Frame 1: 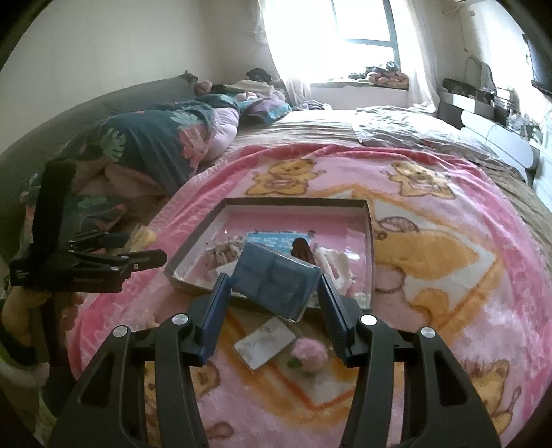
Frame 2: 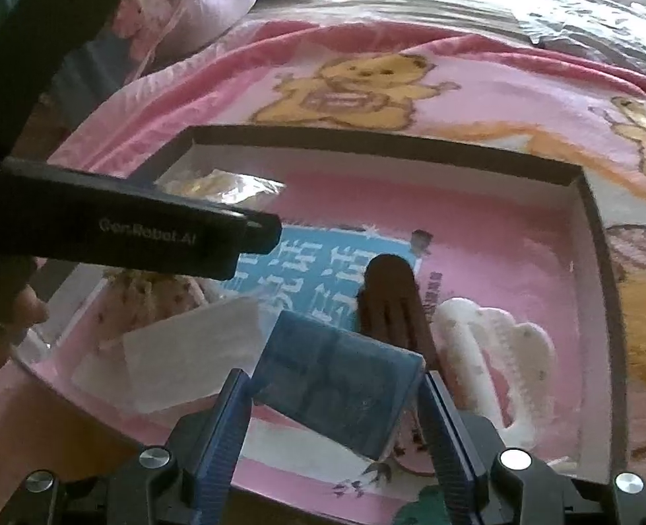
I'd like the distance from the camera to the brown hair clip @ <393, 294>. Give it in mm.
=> 186mm from the camera.
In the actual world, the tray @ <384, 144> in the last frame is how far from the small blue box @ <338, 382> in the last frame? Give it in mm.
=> Roughly 203mm.
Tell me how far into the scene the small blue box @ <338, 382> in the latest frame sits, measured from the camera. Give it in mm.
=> Close to 104mm.
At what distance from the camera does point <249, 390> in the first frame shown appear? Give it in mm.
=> Point <249, 390> in the first frame shown sits about 175mm away.
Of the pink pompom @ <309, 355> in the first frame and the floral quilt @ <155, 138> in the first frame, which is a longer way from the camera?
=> Looks like the floral quilt.
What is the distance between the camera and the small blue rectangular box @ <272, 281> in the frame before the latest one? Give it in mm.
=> Looks like 106mm.
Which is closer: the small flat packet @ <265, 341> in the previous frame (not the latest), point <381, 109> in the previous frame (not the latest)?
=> Should be the small flat packet @ <265, 341> in the previous frame (not the latest).
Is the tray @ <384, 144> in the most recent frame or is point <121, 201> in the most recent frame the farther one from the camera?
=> My answer is the tray @ <384, 144> in the most recent frame.
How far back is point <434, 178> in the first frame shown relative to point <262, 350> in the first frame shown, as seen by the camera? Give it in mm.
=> 239mm.
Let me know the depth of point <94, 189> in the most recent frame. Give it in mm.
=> It's roughly 88mm from the lens.
